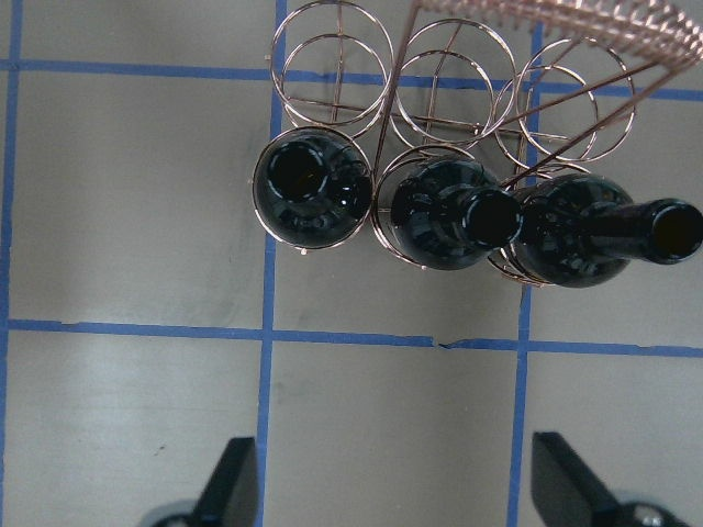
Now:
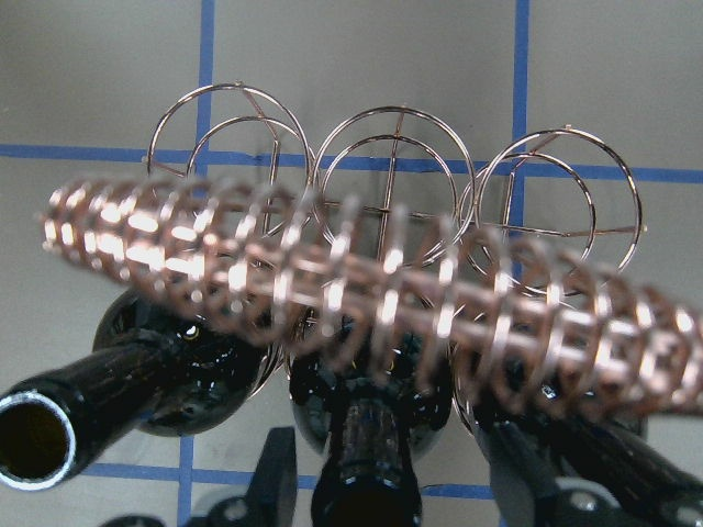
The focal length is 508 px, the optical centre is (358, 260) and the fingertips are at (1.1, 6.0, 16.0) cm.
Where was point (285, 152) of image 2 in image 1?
[347, 70]
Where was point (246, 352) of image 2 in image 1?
[366, 188]
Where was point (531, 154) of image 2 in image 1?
[550, 66]
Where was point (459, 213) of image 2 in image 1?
[494, 113]
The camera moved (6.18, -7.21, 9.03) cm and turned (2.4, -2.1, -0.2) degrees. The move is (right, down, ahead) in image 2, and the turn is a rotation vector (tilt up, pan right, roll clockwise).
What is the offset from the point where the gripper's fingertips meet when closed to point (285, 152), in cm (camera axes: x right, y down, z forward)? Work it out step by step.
Same point in image 1: (347, 70)
Lens distortion: small
Without the rotation = (347, 70) rotated by (-2.4, 2.1, 0.2) degrees = (366, 94)
Disparity in x = 366 - 285 = 81 px
Pixels from centre = 366 - 358 = 8 px
Depth = (focal length * move right - pixels from centre * move ahead) / disparity = (508 * 6.18 - 8 * 9.03) / 81 = (3139.44 - 72.24) / 81 = 3067.2 / 81 = 37.9 cm
Right of the camera = (x - centre x) * depth / focal length = (285 - 358) * 37.9 / 508 = -5.4 cm
Down from the camera = (y - centre y) * depth / focal length = (152 - 260) * 37.9 / 508 = -8.1 cm
Offset = (right, down, depth) - fingertips = (-5.4, -8.1, 37.9) - (1.1, 6.0, 16.0) = (-6.5, -14.1, 21.9) cm
Between the fingers? no
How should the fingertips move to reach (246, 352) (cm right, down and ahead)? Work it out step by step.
Same point in image 1: (366, 188)
Lens distortion: small
Without the rotation = (366, 188) rotated by (-2.4, 2.1, 0.2) degrees = (385, 210)
Disparity in y = 210 - 352 = -142 px
Pixels from centre = 210 - 260 = -50 px
Depth = (focal length * move down - pixels from centre * move ahead) / disparity = (508 * (-7.21) - (-50) * 9.03) / (-142) = (-3662.68 - (-451.5)) / (-142) = -3211.18 / (-142) = 22.6 cm
Right of the camera = (x - centre x) * depth / focal length = (246 - 358) * 22.6 / 508 = -5.0 cm
Down from the camera = (y - centre y) * depth / focal length = (352 - 260) * 22.6 / 508 = 4.1 cm
Offset = (right, down, depth) - fingertips = (-5.0, 4.1, 22.6) - (1.1, 6.0, 16.0) = (-6.1, -1.9, 6.6) cm
Between the fingers? no
